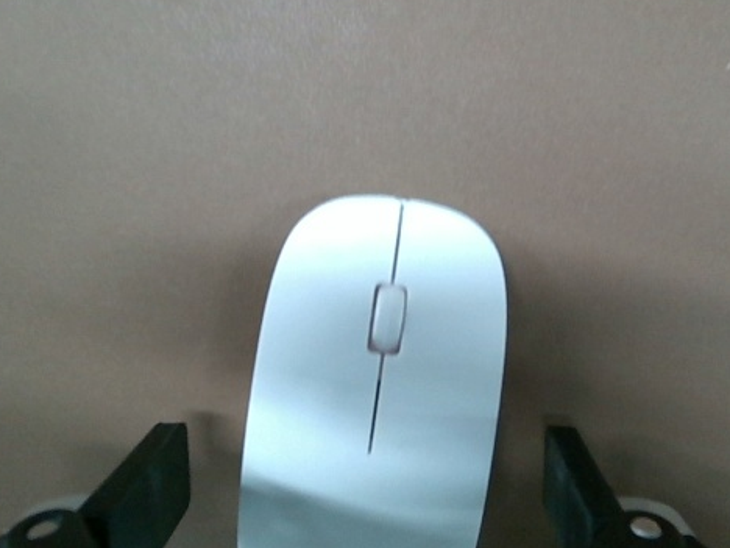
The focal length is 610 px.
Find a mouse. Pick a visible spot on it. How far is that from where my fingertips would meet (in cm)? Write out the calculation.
Where the fingertips would meet: pixel (367, 440), depth: about 16.4 cm
Mouse: pixel (372, 423), depth: about 13.9 cm
Forward = object depth - fingertip depth = 13.9 - 16.4 = -2.5 cm
Right of the fingertips: about 0.3 cm
Down from the fingertips: about -1.3 cm
Distance = sqrt(forward^2 + right^2 + down^2) = sqrt((-2.5)^2 + 0.3^2 + (-1.3)^2) = 2.8 cm
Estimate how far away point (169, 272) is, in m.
0.158
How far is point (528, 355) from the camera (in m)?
0.161
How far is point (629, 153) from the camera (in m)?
0.157
